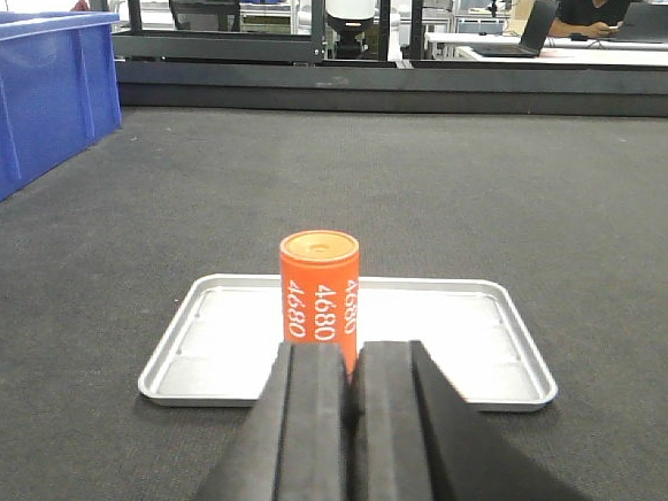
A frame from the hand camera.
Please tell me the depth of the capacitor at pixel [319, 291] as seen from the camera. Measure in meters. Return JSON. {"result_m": 0.284}
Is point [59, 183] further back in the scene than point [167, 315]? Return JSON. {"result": true}
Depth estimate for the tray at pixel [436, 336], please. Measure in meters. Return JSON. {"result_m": 0.383}
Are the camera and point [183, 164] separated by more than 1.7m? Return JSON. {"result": false}
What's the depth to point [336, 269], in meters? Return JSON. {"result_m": 0.278}
